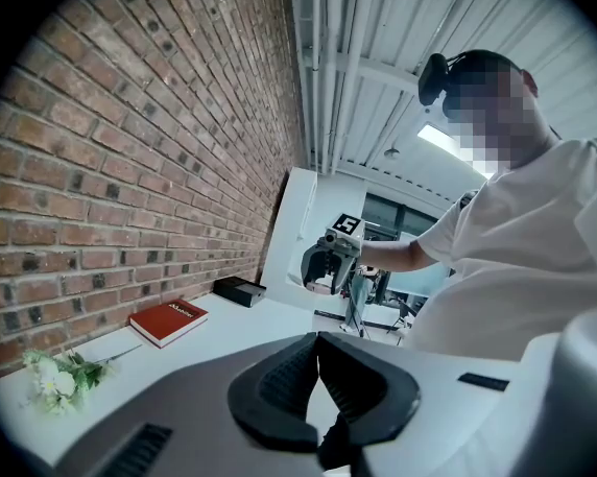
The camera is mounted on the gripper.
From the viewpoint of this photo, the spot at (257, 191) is one hundred fifteen centimetres away.
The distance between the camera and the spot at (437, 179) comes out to two hundred sixteen centimetres.
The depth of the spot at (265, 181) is one hundred twenty-three centimetres.
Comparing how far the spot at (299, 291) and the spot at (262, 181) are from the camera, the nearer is the spot at (262, 181).
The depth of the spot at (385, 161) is two hundred thirty-seven centimetres.
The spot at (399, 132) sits one hundred sixty-three centimetres from the camera.
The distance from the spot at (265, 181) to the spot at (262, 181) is six centimetres.
